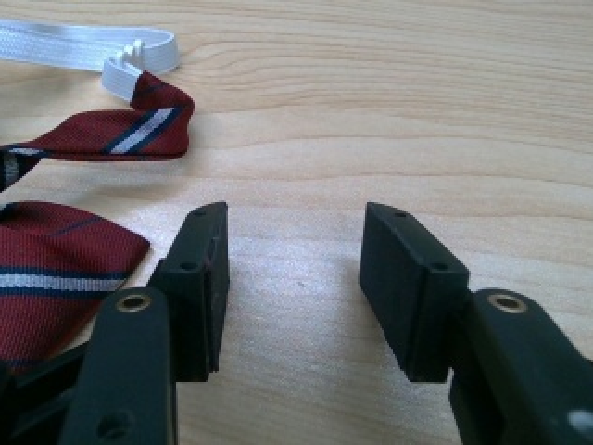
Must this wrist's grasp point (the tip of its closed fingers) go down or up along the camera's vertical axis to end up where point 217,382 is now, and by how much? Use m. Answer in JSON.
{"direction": "down", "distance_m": 0.033}

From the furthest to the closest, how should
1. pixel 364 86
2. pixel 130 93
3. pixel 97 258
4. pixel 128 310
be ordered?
pixel 364 86, pixel 130 93, pixel 97 258, pixel 128 310

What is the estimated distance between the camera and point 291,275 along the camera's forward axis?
0.113 m

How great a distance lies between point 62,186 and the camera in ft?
0.396

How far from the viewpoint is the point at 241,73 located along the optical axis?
0.496ft

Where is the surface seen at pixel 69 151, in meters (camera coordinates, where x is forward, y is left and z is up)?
(0.106, 0.063, 0.020)

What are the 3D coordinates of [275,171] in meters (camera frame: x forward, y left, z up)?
(0.130, 0.007, 0.016)

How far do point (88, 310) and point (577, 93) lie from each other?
18.1 centimetres

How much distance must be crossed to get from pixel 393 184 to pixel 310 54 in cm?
6.6

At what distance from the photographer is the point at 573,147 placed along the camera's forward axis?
144 mm

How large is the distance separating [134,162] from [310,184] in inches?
2.26

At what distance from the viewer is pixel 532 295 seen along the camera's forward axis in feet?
0.379

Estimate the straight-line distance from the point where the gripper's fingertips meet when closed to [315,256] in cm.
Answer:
0.8

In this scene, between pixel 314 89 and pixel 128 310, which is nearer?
pixel 128 310

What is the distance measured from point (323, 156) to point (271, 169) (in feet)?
0.059

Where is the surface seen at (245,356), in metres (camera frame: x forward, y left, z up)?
(0.101, 0.013, -0.034)

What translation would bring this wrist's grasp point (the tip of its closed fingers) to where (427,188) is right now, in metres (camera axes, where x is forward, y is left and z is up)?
(0.018, -0.042, 0.017)

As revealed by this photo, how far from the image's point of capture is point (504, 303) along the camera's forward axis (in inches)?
2.75

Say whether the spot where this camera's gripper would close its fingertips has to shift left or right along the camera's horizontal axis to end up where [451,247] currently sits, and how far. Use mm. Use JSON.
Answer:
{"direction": "right", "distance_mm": 45}

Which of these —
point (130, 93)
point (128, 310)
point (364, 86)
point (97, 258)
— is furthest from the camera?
point (364, 86)

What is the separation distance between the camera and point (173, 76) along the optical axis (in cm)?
14.8

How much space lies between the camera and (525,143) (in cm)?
14.3

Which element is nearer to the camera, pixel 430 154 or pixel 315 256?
pixel 315 256

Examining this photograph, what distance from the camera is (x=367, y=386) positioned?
100 millimetres

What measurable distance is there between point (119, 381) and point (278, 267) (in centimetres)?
6.7

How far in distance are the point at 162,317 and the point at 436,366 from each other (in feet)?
0.167

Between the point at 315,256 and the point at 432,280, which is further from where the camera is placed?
the point at 315,256
